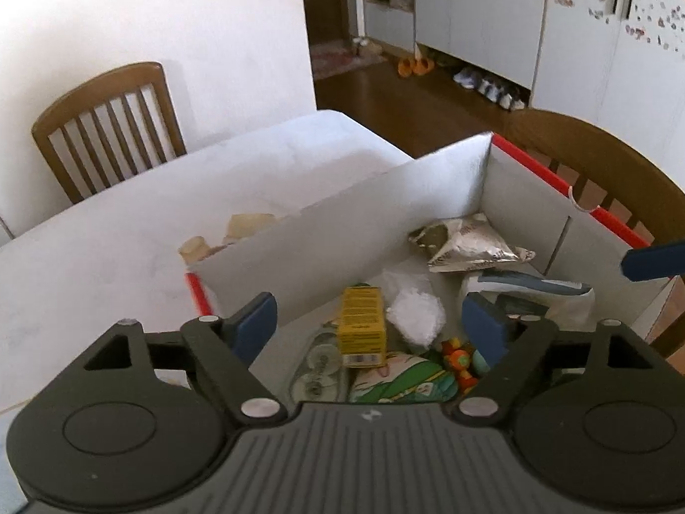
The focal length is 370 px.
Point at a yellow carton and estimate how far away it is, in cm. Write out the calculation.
Pixel: (363, 326)
Edges: (337, 326), (386, 326)
Span in the image = 386 - 337 = 49 px
Real span: about 3.3 cm
Distance from the camera = focal length * real span / span in the image = 370 * 3.3 / 49 = 24.9 cm
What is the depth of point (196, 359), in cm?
7.7
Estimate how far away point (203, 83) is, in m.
1.095
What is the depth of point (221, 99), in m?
1.168
